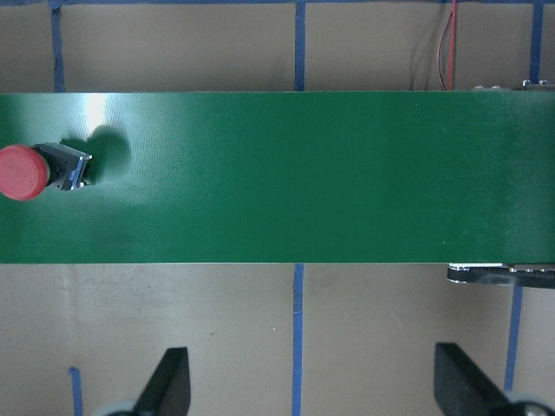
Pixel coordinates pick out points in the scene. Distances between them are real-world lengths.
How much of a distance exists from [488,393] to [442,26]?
384 mm

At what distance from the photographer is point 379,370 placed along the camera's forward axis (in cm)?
45.0

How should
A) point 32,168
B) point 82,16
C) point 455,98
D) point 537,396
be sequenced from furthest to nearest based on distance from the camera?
point 537,396 → point 82,16 → point 455,98 → point 32,168

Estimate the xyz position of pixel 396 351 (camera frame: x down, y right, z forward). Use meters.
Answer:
(0.159, 0.130, 0.447)

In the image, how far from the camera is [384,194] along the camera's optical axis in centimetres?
34.9

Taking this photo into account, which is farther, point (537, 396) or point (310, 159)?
point (537, 396)

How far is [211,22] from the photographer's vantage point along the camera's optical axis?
39.8cm

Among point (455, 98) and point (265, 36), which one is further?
point (265, 36)

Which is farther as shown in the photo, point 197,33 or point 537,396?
point 537,396

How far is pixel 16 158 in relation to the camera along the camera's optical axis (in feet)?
0.969

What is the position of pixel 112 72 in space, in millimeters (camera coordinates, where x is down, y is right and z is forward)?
(-136, -167, 404)

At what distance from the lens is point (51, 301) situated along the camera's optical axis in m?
0.437

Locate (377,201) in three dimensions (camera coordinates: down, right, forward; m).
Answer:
(-0.006, 0.085, 0.349)

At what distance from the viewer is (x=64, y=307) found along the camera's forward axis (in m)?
0.438

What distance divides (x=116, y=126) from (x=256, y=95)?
121mm

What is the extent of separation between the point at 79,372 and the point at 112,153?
0.264 m

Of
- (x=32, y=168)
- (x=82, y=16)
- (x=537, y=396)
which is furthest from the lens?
(x=537, y=396)

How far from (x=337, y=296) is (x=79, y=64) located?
0.358 m

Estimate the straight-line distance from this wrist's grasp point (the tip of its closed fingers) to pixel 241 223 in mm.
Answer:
202

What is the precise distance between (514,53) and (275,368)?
0.415m

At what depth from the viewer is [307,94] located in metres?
0.336

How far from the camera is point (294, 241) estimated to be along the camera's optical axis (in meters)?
0.354

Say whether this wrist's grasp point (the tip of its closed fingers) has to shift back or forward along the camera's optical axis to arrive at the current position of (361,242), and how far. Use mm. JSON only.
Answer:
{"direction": "forward", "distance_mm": 193}

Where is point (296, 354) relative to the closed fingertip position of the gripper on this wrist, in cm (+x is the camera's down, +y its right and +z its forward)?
(10.4, 0.7, 28.6)

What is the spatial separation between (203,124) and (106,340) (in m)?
0.270

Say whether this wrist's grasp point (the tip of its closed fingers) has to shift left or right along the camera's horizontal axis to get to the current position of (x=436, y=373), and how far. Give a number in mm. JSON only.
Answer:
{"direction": "right", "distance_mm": 44}

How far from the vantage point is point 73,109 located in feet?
1.114
